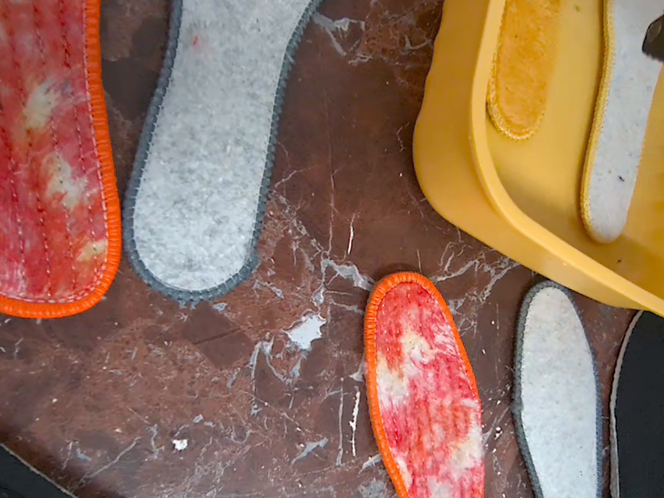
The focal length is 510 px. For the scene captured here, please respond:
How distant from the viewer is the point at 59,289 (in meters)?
0.203

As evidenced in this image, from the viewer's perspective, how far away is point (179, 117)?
9.02 inches

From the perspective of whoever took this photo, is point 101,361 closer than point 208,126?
Yes

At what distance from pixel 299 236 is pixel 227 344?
0.203 feet

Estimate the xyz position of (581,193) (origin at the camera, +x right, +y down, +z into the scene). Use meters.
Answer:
(0.173, -0.035, 0.354)

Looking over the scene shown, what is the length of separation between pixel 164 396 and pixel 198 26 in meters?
0.153

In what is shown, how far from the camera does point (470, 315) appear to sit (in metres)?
0.312

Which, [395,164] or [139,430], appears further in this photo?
[395,164]

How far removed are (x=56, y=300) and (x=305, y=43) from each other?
0.536ft

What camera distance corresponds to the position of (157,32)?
0.236 metres

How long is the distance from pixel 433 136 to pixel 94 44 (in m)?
0.154

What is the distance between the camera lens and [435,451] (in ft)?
0.924

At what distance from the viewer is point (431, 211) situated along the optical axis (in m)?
0.301

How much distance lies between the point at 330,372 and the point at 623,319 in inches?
10.14

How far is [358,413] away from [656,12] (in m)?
0.363

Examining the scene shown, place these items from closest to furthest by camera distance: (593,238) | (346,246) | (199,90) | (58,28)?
(58,28) → (199,90) → (346,246) → (593,238)

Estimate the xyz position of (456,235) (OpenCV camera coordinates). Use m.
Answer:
(0.076, -0.007, 0.309)

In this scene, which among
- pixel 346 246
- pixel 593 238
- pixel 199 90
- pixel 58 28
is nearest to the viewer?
pixel 58 28

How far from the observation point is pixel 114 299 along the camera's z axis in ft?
0.716

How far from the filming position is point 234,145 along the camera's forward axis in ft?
0.789

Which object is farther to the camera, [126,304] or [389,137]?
[389,137]

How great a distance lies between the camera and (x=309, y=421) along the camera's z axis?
10.08 inches

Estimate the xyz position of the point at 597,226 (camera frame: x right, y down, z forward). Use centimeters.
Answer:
(18.8, -1.4, 35.7)
